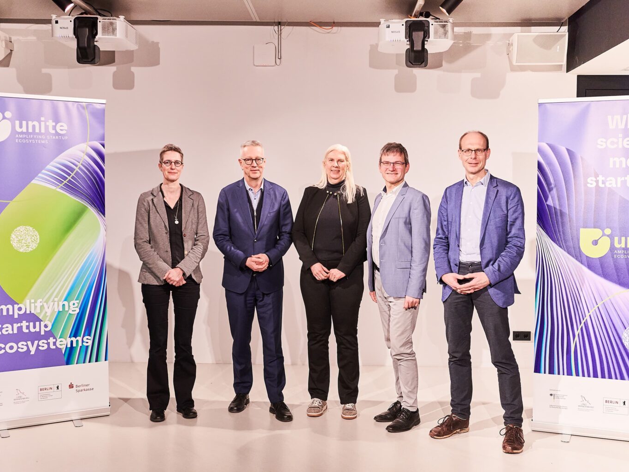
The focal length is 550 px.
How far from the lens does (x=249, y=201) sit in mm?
3578

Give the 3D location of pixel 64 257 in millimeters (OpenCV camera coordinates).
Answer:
(-1588, 136, 3496)

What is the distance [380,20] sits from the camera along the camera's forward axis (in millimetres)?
4548

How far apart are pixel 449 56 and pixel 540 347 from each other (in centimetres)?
273

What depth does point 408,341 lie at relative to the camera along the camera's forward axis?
3.36 metres

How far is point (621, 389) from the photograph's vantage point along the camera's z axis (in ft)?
10.5

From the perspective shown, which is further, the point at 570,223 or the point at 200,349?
the point at 200,349

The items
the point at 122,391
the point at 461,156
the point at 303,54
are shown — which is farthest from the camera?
the point at 303,54

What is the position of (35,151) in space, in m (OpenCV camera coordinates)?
(-1.73, -0.52, 3.42)

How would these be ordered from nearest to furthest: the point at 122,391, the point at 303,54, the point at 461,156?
the point at 461,156 → the point at 122,391 → the point at 303,54

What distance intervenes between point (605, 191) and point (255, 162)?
2155 millimetres

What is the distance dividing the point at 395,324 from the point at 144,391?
204 centimetres

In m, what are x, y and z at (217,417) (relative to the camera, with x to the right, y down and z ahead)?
(-0.63, 1.18, 3.58)

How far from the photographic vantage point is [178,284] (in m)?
3.42

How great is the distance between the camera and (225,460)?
2938 mm

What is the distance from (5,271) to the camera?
336 centimetres

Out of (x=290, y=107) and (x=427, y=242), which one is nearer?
(x=427, y=242)

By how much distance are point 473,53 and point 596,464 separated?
11.2 feet

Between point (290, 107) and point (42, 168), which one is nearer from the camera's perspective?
point (42, 168)

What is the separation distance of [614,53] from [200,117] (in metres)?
3.39

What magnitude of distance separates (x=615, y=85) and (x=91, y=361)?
15.5ft

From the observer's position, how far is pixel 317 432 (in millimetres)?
3311

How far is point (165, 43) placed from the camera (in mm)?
4911
